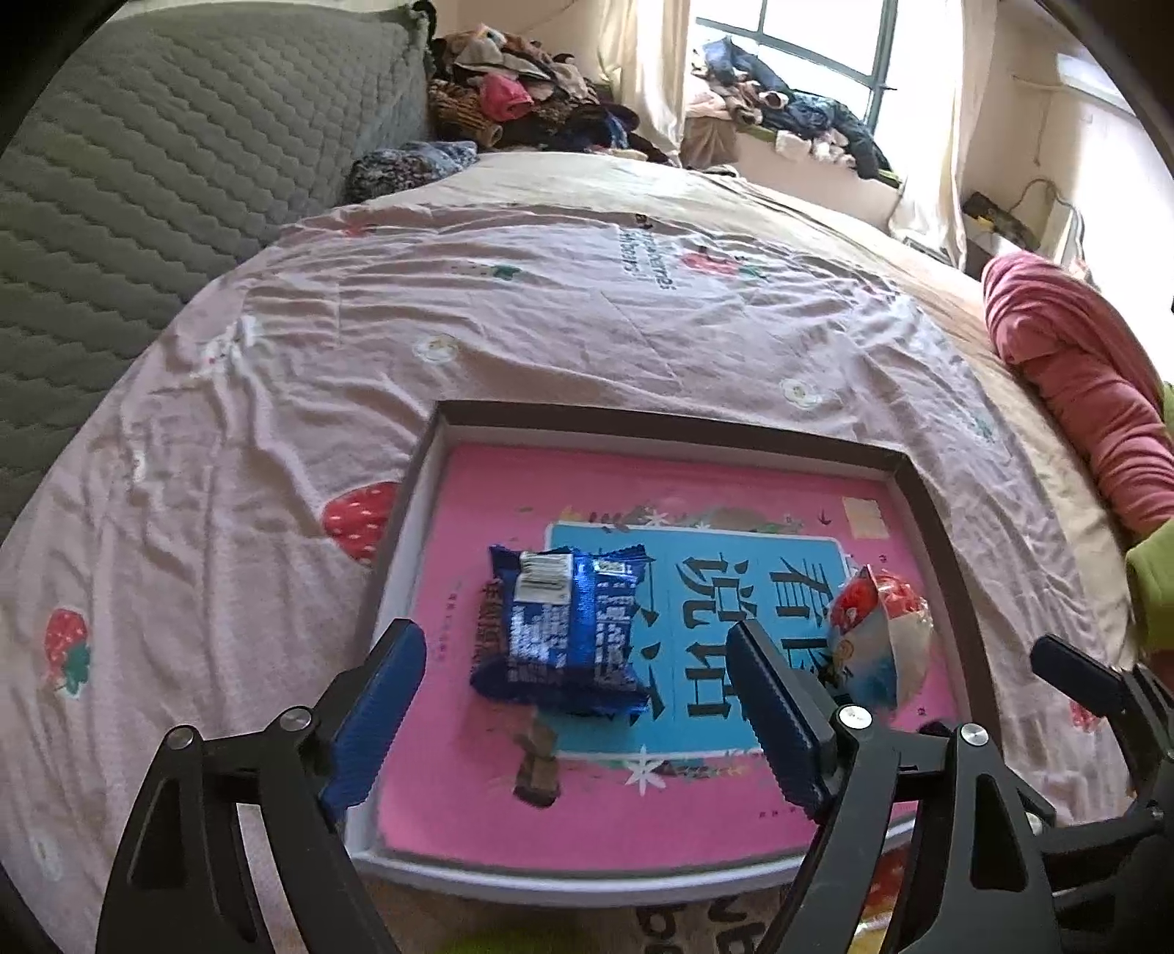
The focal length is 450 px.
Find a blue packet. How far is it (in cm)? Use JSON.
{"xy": [560, 650], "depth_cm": 16.6}
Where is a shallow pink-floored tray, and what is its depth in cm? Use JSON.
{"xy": [642, 809], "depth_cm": 15.0}
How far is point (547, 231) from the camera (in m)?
0.478
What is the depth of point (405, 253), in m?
0.414
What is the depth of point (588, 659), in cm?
16.5
